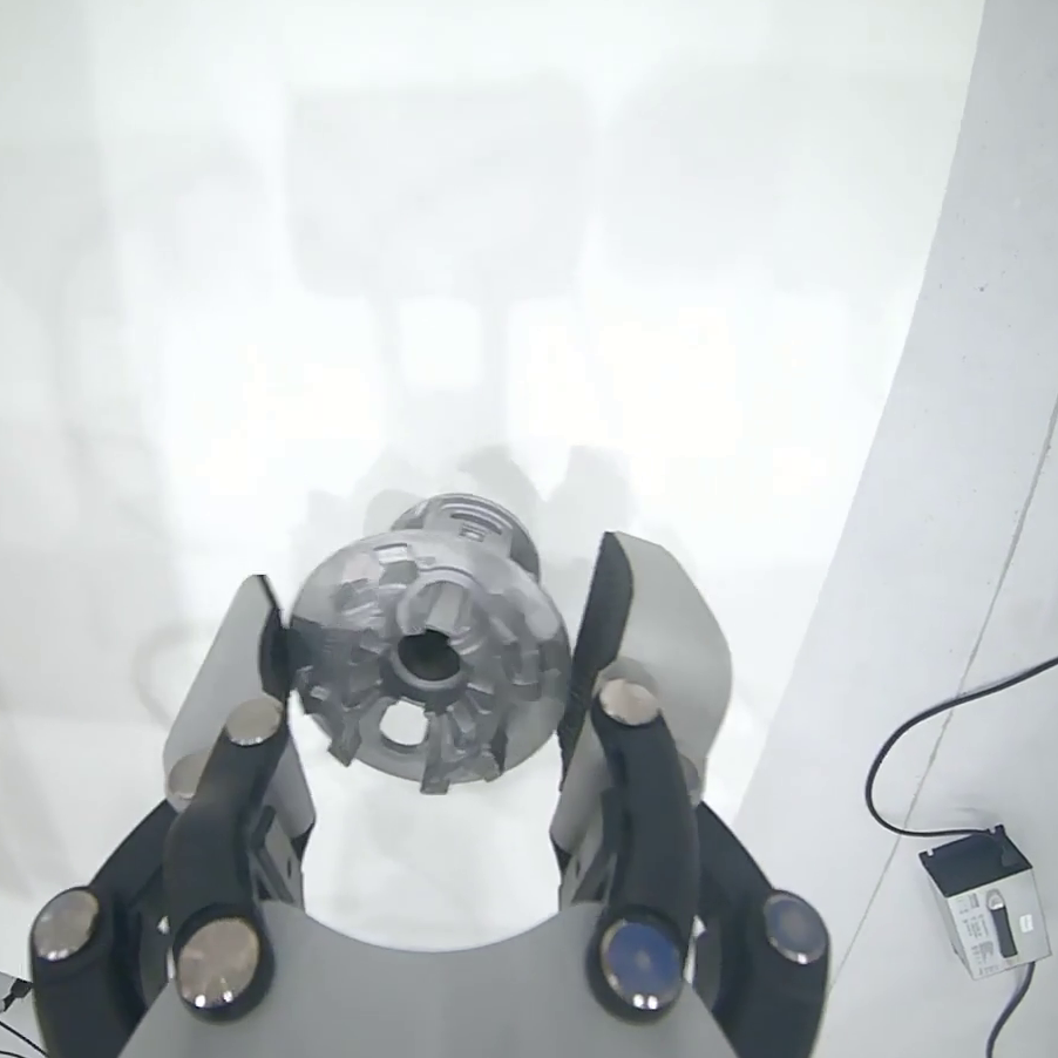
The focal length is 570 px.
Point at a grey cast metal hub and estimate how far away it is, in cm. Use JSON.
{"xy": [433, 622], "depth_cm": 9.9}
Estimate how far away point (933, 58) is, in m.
0.103
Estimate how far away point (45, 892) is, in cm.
26.3
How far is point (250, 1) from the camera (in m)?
0.119
